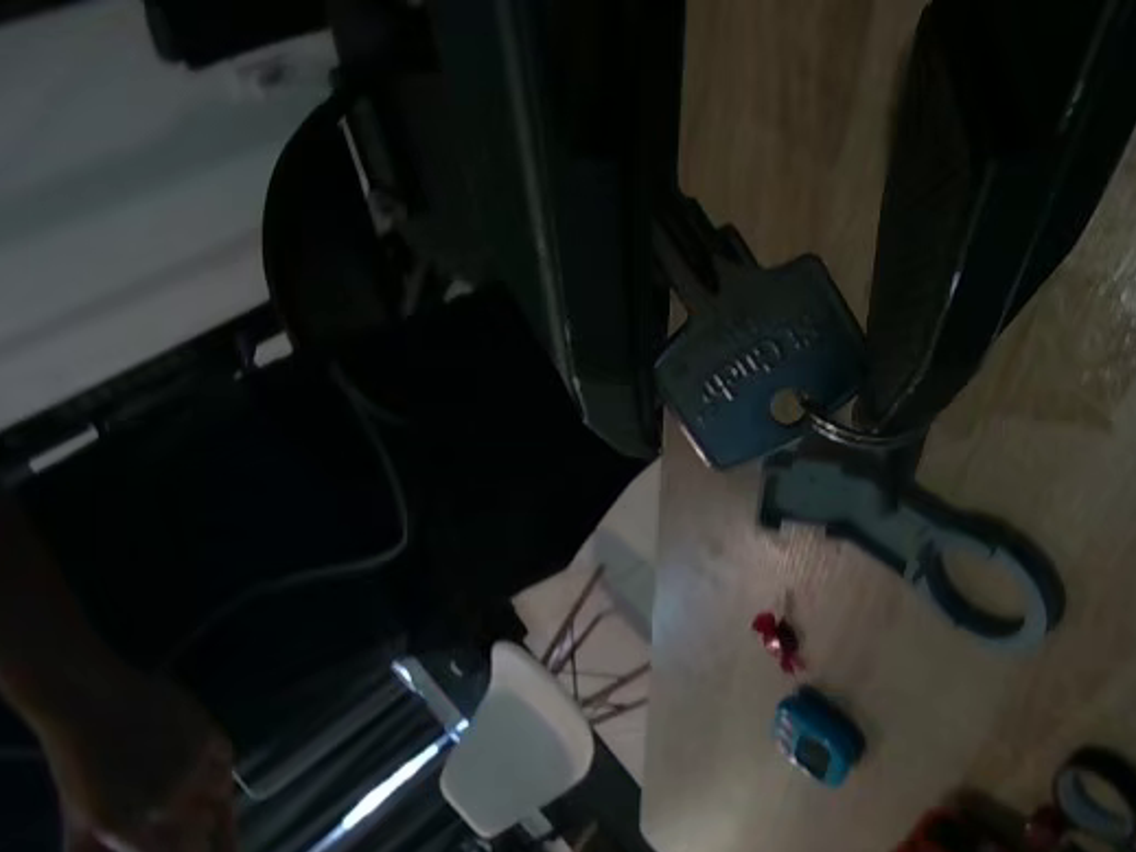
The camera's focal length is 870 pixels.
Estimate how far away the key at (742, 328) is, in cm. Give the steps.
True size ~ 3.0 cm
Edges: (676, 210), (802, 435)
Size in the image = sqrt((802 - 676)**2 + (435 - 210)**2) = 258 px
Distance = focal length * true size / size in the image = 870 * 3.0 / 258 = 10.1 cm
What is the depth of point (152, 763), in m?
0.525
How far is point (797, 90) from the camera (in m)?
0.297
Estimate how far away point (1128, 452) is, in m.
0.288
